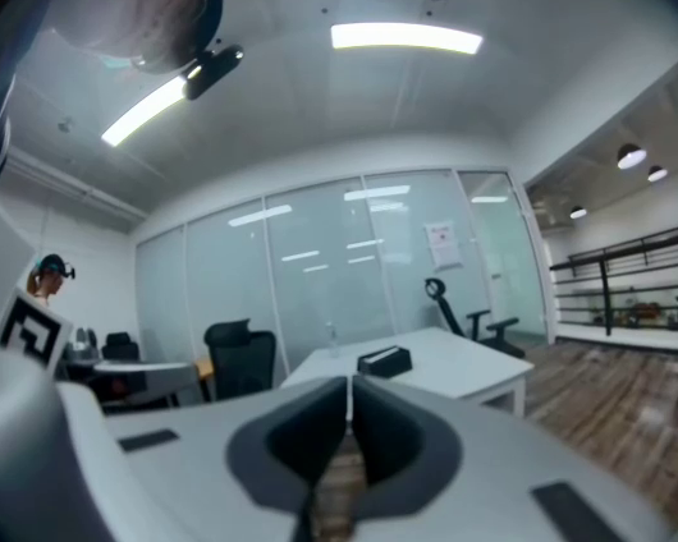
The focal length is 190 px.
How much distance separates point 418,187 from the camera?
193.2 cm

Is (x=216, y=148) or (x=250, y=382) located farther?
(x=216, y=148)

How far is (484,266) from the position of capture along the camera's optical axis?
172.5 centimetres

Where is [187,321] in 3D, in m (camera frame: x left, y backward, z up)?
(1.804, -1.919, -0.571)

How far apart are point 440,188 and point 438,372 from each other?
198.7 centimetres

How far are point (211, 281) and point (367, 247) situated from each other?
1.75m

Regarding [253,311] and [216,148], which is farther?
[216,148]

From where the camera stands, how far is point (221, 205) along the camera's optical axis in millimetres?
2111

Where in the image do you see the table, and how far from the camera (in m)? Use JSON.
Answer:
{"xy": [447, 363], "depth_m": 0.691}

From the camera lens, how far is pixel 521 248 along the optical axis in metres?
1.76

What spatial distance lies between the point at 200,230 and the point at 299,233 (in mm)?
1325

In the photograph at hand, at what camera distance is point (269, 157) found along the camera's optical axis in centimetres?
217.7

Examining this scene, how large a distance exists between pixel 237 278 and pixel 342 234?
3.933 feet

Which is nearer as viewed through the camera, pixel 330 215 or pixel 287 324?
pixel 287 324

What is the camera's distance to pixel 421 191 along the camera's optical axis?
192.2 cm

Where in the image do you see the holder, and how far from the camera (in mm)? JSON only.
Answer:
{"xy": [383, 361], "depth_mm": 720}

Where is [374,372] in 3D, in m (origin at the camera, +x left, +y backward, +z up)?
(-0.139, -0.703, -0.409)

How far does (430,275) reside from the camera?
176.6cm

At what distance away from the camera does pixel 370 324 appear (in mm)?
1738
